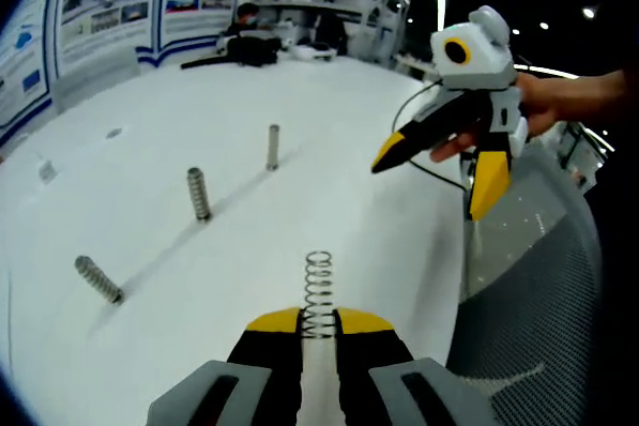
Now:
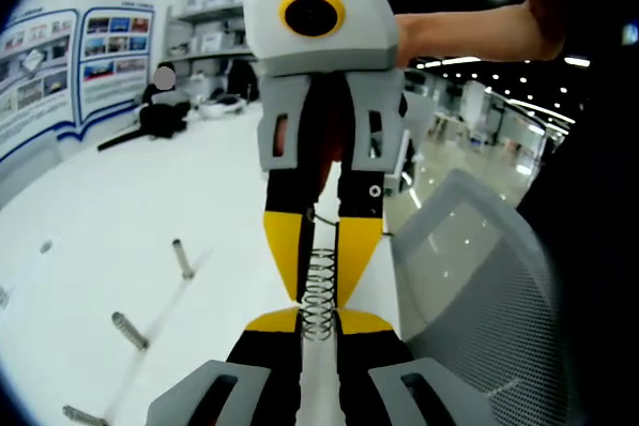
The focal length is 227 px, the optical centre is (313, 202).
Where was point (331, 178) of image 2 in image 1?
hidden
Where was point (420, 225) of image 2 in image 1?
hidden
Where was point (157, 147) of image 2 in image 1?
[246, 72]
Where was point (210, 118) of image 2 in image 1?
[300, 59]
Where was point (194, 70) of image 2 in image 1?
[282, 17]
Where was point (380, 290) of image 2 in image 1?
[451, 232]
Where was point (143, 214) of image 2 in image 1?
[230, 116]
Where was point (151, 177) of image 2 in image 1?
[239, 91]
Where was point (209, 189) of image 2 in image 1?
[299, 109]
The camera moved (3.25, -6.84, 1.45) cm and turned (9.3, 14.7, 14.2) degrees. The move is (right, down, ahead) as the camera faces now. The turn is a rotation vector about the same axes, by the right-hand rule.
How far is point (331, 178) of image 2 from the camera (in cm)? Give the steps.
Match in image 1: hidden, so can't triangulate
Depth ≈ 53.2 cm
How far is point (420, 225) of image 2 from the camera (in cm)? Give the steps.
Match in image 1: hidden, so can't triangulate
Depth ≈ 32.3 cm
